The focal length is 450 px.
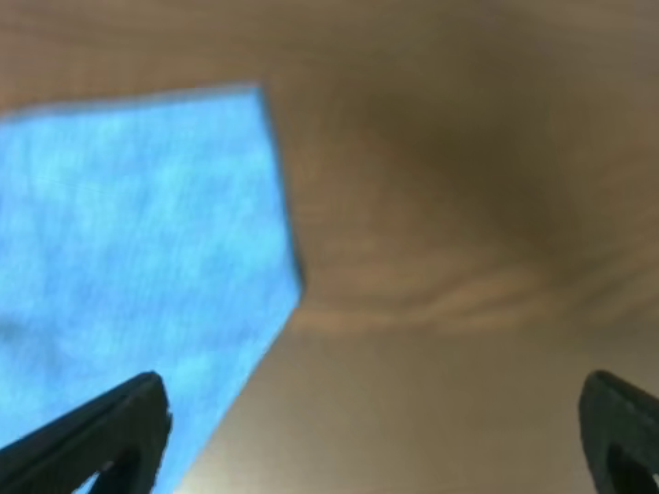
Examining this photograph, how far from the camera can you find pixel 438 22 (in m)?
0.324

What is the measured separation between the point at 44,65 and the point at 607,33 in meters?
0.409

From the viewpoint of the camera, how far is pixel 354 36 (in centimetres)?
31.7

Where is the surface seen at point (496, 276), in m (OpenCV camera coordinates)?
(0.116, 0.021, 0.301)

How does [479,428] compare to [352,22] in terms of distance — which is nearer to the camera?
[479,428]

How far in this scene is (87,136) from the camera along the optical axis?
0.967ft

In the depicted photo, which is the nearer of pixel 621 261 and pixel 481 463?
pixel 481 463

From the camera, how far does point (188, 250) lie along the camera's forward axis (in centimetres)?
28.9

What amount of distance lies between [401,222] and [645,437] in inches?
9.42

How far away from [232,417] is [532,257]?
226 millimetres

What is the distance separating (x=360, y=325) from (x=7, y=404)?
210 millimetres

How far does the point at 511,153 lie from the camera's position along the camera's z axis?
12.34 inches

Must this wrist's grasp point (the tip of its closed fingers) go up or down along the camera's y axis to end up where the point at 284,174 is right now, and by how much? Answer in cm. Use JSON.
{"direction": "up", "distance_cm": 8.2}

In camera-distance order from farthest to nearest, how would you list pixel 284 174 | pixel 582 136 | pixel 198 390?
pixel 582 136
pixel 284 174
pixel 198 390

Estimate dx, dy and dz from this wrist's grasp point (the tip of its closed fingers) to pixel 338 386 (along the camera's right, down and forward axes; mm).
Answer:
(-2, 54, 190)

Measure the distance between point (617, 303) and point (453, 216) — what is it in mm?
136

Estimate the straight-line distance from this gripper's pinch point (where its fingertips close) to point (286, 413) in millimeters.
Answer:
201

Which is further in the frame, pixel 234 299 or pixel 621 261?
pixel 621 261

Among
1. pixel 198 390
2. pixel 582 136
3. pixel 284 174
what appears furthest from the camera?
pixel 582 136

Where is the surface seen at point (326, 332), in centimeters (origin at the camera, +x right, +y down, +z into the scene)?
(-0.2, 5.5, 28.8)

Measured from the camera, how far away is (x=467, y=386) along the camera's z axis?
0.289 metres

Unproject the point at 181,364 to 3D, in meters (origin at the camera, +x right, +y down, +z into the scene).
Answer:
(-0.089, 0.072, 0.280)

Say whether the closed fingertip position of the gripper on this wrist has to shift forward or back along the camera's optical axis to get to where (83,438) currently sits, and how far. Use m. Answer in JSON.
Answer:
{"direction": "back", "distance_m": 0.019}

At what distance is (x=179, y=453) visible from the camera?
0.273 meters

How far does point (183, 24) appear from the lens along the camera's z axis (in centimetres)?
30.9

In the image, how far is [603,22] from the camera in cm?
33.5

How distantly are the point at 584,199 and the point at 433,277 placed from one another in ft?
0.430
